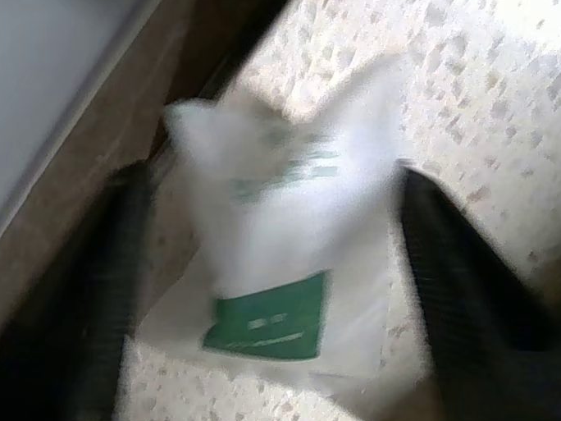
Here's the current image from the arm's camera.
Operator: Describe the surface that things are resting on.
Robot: Things are resting on a pale, speckled, stone-like surface.
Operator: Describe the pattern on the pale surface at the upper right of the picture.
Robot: Grey speckles
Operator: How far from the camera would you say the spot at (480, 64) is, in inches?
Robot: 5.7 inches
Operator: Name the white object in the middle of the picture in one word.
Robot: Bag
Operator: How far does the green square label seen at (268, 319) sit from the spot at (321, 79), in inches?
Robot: 2.5 inches
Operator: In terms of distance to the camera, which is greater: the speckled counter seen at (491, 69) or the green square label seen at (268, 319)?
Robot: The speckled counter
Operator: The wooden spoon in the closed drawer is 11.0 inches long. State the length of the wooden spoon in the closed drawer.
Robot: The wooden spoon is 11.0 inches long.
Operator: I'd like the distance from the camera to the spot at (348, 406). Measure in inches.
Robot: 6.5 inches
